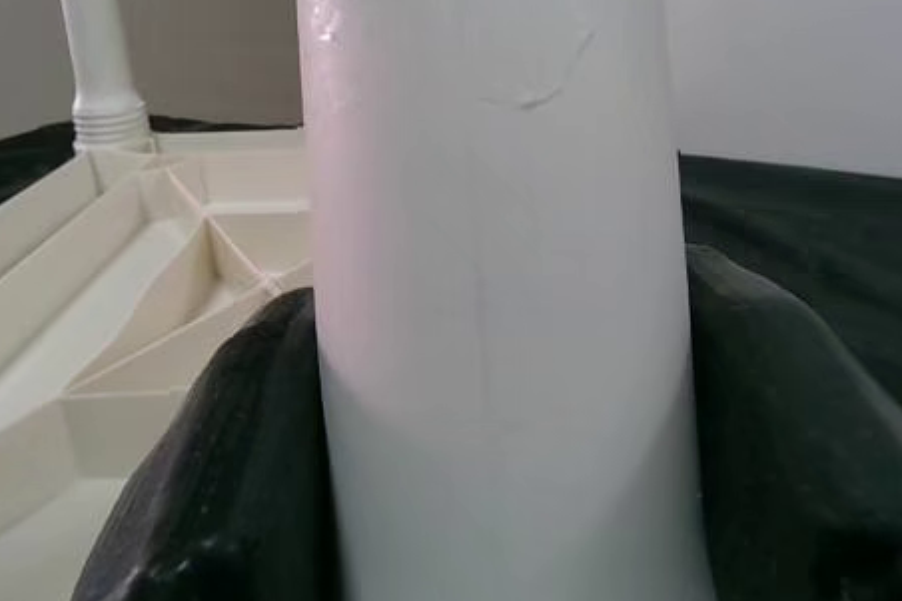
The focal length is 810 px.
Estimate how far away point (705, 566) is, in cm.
7.1
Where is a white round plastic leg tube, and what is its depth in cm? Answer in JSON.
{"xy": [501, 270], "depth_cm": 6.7}
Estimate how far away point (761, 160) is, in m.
0.48
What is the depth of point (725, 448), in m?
0.07
